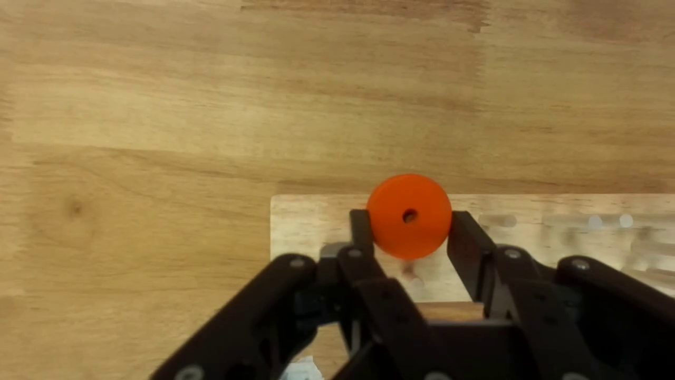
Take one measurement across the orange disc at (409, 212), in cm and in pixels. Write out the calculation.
Actual size ≈ 3.5 cm
Edges: (401, 174), (420, 257)
Size in the image = √((420 - 401)² + (257 - 174)²) = 85 px
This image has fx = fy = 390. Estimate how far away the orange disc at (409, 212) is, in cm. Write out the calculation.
Distance from the camera = focal length · actual size / size in the image = 390 · 3.5 / 85 = 16.1 cm
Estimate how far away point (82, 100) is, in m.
0.197
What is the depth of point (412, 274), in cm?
19.6
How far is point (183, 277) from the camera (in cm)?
19.5
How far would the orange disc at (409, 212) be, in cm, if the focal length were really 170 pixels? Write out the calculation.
Distance from the camera = focal length · actual size / size in the image = 170 · 3.5 / 85 = 7.0 cm
